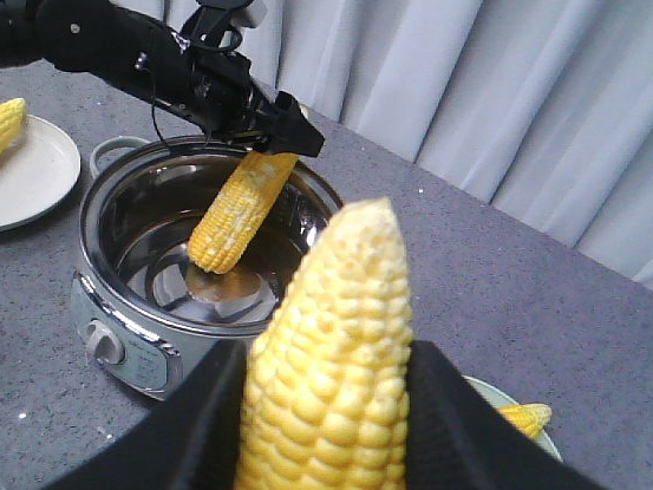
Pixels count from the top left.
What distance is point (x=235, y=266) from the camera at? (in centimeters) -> 60.2 centimeters
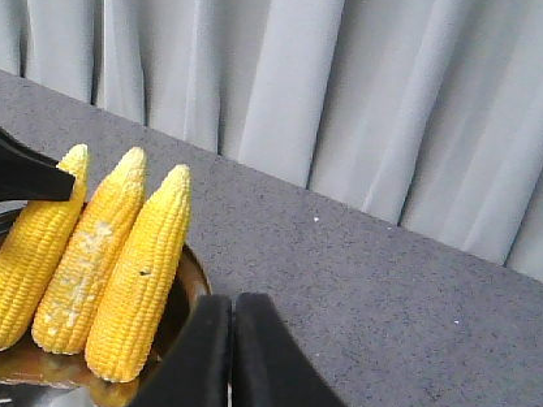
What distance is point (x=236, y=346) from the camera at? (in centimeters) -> 9.6 centimeters
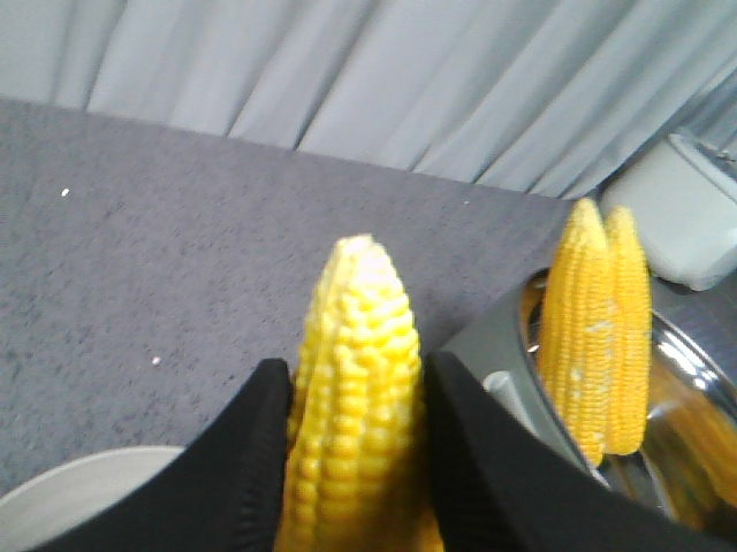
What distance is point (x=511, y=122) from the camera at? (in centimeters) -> 76.4 centimeters
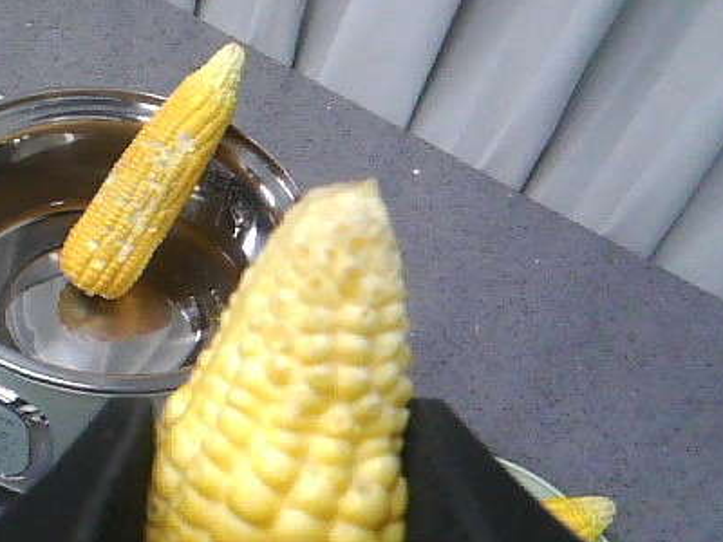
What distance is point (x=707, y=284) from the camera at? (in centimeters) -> 84.0 centimeters
